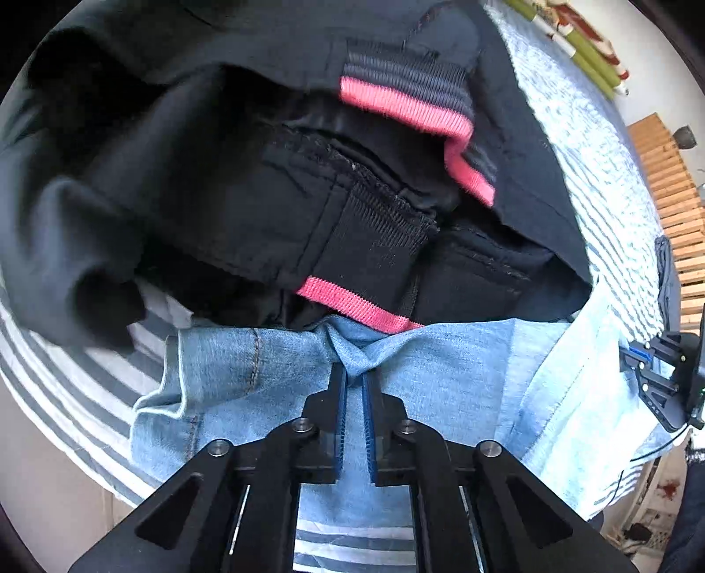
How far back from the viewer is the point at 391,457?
0.067 metres

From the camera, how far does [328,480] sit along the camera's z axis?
0.204ft

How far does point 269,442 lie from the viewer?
6.6cm

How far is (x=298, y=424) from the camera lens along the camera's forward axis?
75mm

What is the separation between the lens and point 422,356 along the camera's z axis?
0.129 m

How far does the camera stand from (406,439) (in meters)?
0.070

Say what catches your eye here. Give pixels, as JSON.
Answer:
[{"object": "black garment", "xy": [229, 207]}]
